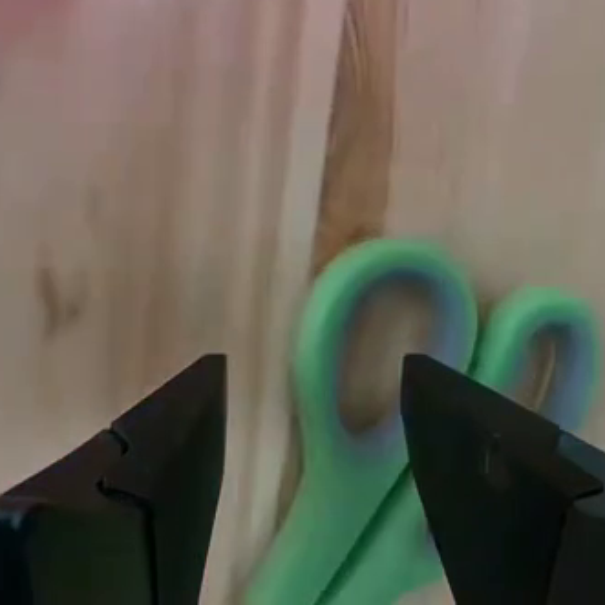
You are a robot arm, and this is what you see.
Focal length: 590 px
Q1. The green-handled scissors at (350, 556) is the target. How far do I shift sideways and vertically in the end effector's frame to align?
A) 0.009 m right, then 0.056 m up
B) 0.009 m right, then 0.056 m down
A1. B) 0.009 m right, then 0.056 m down

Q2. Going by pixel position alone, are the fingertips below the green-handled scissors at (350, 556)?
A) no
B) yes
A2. A) no

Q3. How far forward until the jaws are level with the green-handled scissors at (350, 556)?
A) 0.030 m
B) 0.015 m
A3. B) 0.015 m

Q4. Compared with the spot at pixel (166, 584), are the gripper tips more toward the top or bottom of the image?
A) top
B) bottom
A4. A) top

